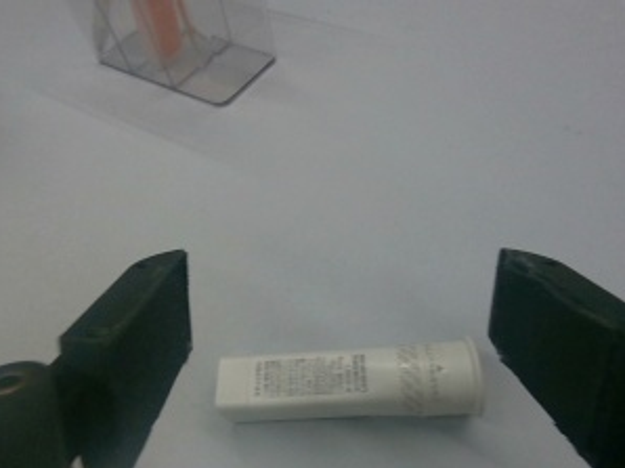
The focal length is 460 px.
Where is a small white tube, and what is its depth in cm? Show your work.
Location: (412, 380)
Edge pixels: (216, 396), (481, 375)
Size in pixels = √((481 - 216)² + (396 - 375)²) = 266 px
Physical size ≈ 8.7 cm
Depth = focal length · physical size / size in pixels = 460 · 8.7 / 266 = 15.0 cm
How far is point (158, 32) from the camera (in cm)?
25.5
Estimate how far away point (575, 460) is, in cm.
14.7
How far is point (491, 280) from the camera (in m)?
0.188
